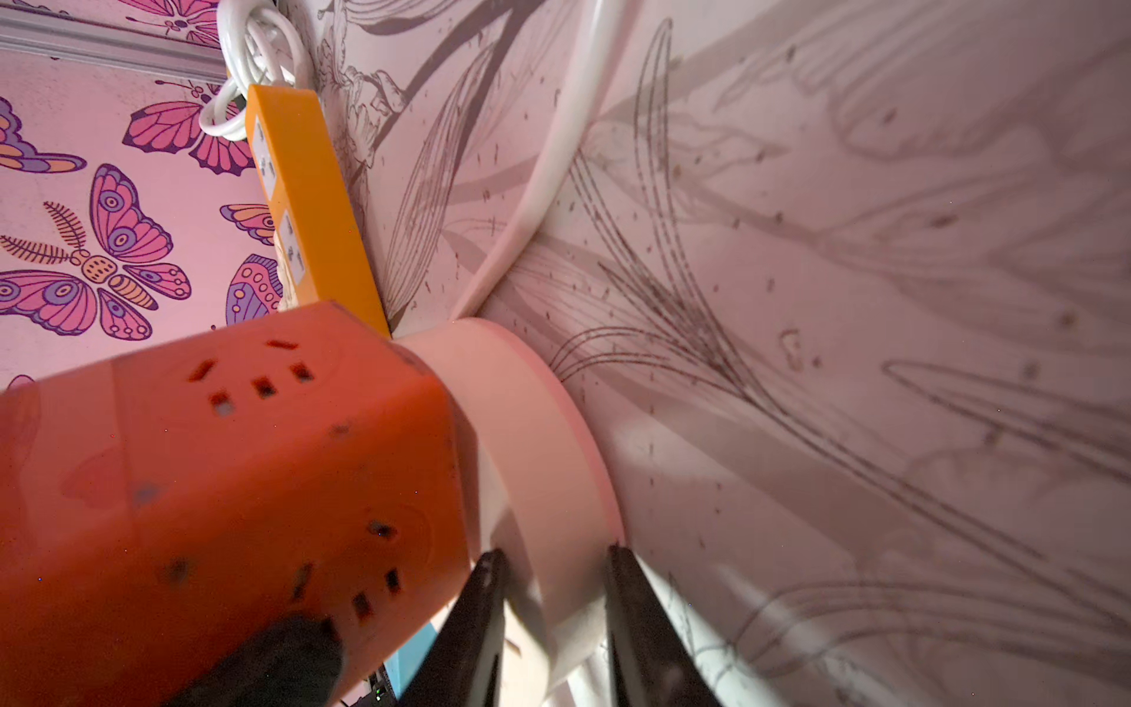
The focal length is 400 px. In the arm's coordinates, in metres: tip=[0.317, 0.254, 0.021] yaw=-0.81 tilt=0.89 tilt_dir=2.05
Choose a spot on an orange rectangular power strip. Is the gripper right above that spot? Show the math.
Orange rectangular power strip: at (324, 261)
Spot straight below the gripper: (558, 574)
Gap right in the image ≈ -0.191 m
Gap up in the image ≈ 0.062 m
Image right, in the arm's axes = (cos(yaw), sin(yaw)) = (cos(-0.81), sin(-0.81)) = (0.689, -0.724)
Image up, in the arm's axes = (-sin(yaw), cos(yaw)) = (0.724, 0.689)
Move = gap right × image right + gap up × image up = -0.191 × (0.689, -0.724) + 0.062 × (0.724, 0.689) = (-0.087, 0.181) m
New position = tip + move = (0.317, 0.254) + (-0.087, 0.181) = (0.230, 0.435) m
Length of the move = √((-0.087)² + 0.181²) = 0.201 m
Lined up (within 0.02 m)? 0.201 ≥ 0.02, so no
